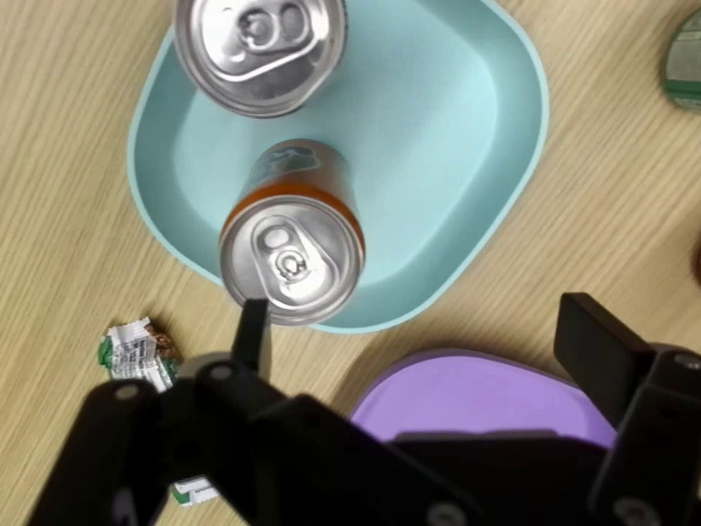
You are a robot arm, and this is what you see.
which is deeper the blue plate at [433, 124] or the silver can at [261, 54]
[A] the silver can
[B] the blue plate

B

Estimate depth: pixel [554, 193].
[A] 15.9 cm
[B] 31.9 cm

B

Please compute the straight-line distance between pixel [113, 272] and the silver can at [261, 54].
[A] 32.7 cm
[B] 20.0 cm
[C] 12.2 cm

B

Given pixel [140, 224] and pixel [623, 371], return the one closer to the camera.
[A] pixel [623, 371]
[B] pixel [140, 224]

A

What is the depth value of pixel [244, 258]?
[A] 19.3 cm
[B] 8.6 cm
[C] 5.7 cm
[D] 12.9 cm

A

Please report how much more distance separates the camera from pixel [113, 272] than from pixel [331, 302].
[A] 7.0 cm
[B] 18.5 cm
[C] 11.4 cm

C

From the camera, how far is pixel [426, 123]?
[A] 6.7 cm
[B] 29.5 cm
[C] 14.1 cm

B

